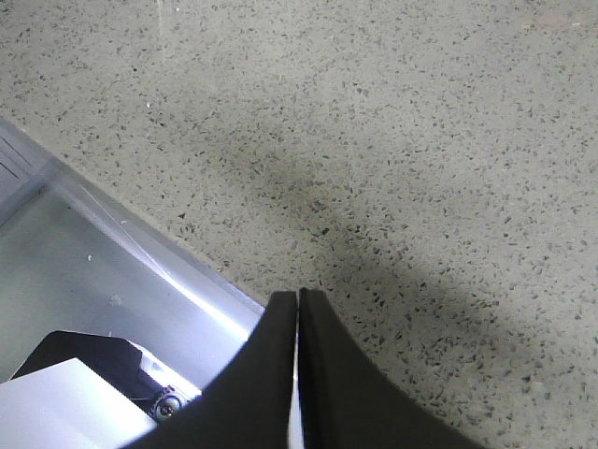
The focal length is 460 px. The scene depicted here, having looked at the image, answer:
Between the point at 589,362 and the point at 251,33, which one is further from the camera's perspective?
the point at 251,33

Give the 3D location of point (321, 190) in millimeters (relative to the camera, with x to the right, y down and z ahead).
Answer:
(12, -11, 215)

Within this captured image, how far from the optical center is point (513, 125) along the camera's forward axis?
0.756ft

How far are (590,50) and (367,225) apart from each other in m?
0.162

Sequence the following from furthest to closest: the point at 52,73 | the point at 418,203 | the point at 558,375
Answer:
1. the point at 52,73
2. the point at 418,203
3. the point at 558,375

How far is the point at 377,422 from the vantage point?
62 mm

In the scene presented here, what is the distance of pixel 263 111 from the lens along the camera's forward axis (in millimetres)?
235

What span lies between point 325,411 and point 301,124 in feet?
0.595

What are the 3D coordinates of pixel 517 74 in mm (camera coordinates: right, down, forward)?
(116, -73, 243)

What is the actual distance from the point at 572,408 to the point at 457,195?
0.316ft

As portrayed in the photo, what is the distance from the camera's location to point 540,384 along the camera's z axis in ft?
0.596

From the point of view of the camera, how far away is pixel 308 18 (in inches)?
10.22

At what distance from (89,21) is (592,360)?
296 mm

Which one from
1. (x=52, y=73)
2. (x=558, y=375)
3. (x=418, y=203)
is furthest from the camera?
(x=52, y=73)

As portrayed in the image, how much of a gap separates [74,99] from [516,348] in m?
0.237

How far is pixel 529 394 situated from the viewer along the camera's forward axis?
18.1 cm

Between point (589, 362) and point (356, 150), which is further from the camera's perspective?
point (356, 150)

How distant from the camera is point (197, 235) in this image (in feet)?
0.676

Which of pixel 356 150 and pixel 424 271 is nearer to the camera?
pixel 424 271

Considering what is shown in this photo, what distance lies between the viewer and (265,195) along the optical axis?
215mm

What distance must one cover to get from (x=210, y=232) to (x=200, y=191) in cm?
2.2

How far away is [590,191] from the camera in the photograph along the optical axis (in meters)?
0.215

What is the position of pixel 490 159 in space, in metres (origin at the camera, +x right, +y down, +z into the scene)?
(0.093, -0.026, 0.223)
